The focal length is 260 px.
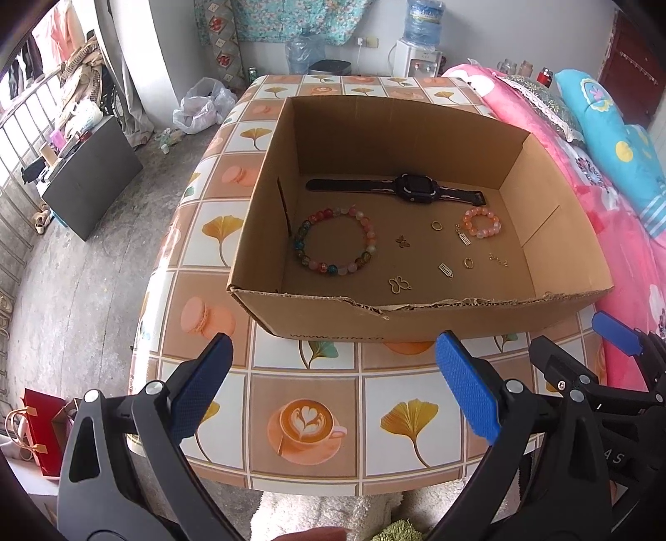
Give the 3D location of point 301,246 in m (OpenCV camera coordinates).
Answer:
(-0.034, -0.019, 0.262)

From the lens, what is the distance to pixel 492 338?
8.64 inches

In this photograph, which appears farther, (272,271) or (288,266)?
(288,266)

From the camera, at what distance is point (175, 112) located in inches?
42.56

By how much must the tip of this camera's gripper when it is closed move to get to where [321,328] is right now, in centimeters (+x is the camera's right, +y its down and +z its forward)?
(-0.9, 0.9, 4.4)

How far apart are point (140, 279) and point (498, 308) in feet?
3.537

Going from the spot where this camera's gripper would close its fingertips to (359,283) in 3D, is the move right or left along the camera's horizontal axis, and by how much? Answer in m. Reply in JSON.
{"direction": "right", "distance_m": 0.024}

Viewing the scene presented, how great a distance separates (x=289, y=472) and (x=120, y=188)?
1543 mm

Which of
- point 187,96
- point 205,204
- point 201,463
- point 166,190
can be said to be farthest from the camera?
point 187,96

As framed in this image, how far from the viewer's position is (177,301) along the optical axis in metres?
0.235

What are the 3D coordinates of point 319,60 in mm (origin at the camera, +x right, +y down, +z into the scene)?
(-104, -1422, 1355)

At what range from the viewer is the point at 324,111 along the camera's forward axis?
9.64 inches

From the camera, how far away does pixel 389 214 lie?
0.948ft

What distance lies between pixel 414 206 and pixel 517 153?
17.2 cm

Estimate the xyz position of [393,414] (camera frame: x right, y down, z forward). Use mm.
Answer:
(51, 129, 190)

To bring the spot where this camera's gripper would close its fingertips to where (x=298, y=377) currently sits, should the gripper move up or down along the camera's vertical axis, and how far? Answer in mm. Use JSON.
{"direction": "down", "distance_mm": 64}

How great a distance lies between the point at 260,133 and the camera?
1.232ft

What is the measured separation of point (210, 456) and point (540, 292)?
390 millimetres

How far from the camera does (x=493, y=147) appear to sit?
0.848ft

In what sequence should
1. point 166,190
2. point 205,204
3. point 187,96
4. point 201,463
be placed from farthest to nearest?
1. point 187,96
2. point 166,190
3. point 205,204
4. point 201,463

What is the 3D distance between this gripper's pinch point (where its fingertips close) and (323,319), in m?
0.024

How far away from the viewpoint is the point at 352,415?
19.1 cm

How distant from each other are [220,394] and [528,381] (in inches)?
12.20

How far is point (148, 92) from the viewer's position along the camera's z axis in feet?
3.283

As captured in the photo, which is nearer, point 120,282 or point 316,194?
point 316,194

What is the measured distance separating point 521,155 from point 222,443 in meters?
0.470
